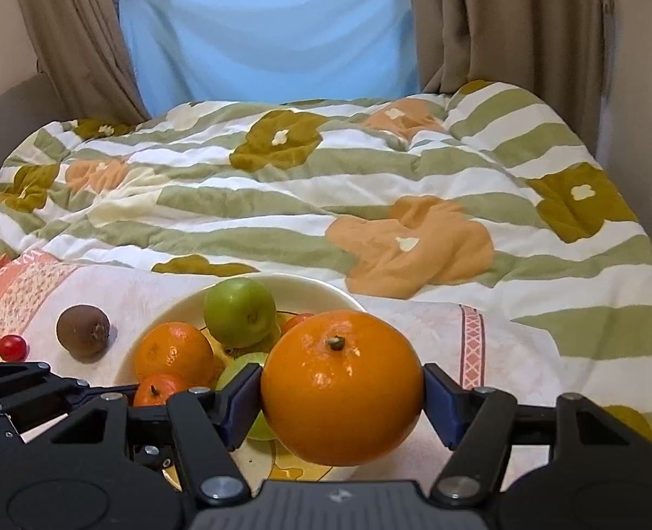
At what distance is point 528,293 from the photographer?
524 millimetres

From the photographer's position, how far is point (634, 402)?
36.5 cm

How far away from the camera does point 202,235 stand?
773 mm

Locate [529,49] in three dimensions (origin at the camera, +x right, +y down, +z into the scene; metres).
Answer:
(0.588, -0.635, 0.948)

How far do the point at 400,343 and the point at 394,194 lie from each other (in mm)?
650

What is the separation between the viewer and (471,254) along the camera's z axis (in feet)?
1.978

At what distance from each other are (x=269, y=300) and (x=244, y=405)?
0.183 m

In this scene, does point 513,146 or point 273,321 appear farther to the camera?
point 513,146

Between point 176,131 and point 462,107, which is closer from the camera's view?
point 462,107

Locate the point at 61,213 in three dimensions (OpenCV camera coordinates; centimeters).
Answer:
(-76.1, -15.1, 97.3)

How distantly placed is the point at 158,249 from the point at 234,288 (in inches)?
22.90

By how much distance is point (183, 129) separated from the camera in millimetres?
1206

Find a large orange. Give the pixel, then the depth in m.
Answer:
(341, 386), 0.112 m

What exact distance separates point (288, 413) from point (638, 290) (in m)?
0.553

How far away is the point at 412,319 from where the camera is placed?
0.312m

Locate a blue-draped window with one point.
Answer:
(274, 25)

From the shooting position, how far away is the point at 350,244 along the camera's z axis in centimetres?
67.2

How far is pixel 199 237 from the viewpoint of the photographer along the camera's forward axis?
772 millimetres

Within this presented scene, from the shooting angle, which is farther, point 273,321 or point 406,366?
point 273,321
